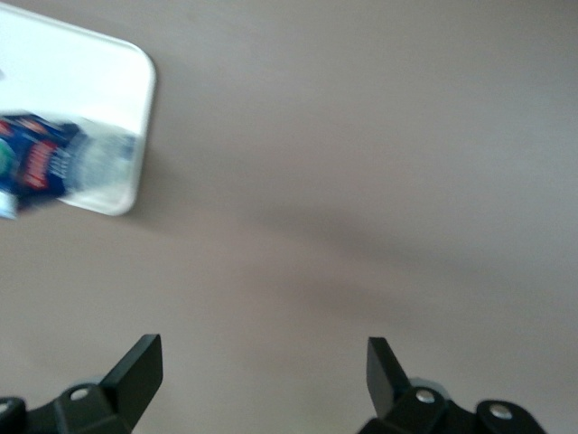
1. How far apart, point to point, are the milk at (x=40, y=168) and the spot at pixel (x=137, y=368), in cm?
They're about 27.1 cm apart.
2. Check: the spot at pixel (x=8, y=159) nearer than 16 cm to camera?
no
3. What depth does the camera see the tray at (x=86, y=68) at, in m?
Depth: 0.435 m.
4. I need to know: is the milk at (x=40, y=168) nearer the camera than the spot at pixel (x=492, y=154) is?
yes
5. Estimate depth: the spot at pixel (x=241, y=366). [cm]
It's roughly 54.1 cm from the lens.
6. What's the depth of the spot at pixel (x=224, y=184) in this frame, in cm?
About 47.0 cm from the camera.
